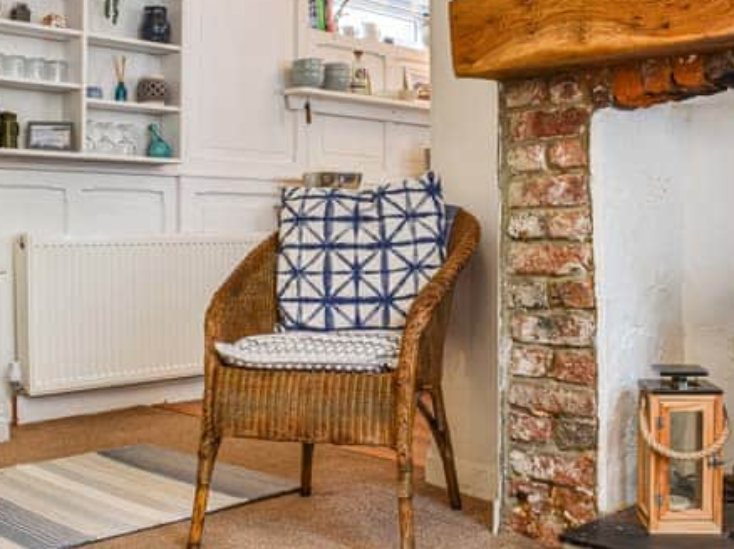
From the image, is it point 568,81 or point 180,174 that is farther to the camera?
point 180,174

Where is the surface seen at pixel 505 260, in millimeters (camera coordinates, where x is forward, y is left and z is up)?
(2389, -348, 36)

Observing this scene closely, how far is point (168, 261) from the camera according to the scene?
14.2ft

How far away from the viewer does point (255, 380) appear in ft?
7.39

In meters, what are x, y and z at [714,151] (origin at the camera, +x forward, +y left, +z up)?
(2.42, -0.90, 0.32)

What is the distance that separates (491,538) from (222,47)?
9.55 feet

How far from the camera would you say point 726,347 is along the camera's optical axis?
2.43 m

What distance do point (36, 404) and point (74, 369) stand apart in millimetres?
216

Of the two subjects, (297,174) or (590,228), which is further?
(297,174)

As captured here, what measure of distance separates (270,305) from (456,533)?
78cm

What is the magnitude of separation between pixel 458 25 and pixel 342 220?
2.14 ft

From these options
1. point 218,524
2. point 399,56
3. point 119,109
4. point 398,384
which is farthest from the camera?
point 399,56

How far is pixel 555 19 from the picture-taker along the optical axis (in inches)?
82.0

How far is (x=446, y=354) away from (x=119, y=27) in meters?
2.36

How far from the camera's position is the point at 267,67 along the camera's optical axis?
4.71m

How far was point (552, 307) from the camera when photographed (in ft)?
7.51

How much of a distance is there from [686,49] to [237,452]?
2175 mm

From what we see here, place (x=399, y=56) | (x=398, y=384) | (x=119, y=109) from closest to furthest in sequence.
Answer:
(x=398, y=384) < (x=119, y=109) < (x=399, y=56)

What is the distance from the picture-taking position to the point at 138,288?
4239 millimetres

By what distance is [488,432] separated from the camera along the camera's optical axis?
9.25 feet

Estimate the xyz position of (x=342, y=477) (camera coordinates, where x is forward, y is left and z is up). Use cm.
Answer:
(304, 8, -64)

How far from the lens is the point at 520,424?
236cm

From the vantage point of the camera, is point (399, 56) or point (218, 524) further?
point (399, 56)
